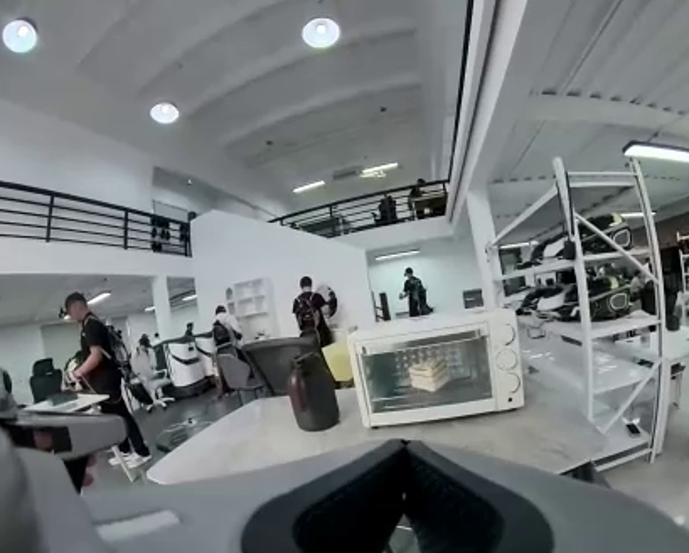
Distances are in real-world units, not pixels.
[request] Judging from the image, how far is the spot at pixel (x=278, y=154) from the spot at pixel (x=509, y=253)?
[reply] 6.94 m
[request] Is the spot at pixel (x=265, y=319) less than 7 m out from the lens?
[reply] yes
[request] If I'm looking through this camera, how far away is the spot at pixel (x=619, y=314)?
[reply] 0.99 m
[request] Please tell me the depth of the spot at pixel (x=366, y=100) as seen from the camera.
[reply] 5.59 m
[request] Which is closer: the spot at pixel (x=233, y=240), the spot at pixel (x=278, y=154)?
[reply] the spot at pixel (x=233, y=240)
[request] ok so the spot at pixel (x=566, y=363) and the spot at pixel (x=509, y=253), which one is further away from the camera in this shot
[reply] the spot at pixel (x=509, y=253)
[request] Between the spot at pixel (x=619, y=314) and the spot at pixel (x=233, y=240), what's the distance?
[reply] 5.79 m
